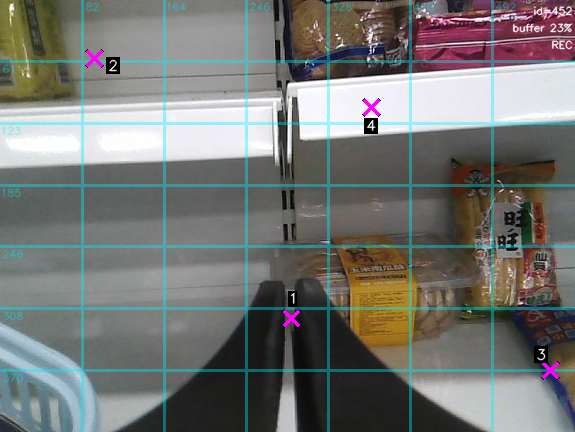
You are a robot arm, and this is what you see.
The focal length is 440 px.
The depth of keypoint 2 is 574 mm.
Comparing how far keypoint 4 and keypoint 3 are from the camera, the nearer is keypoint 4.
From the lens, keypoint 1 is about 163 mm away.
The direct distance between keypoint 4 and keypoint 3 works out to 365 mm.
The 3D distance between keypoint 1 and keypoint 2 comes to 530 mm.
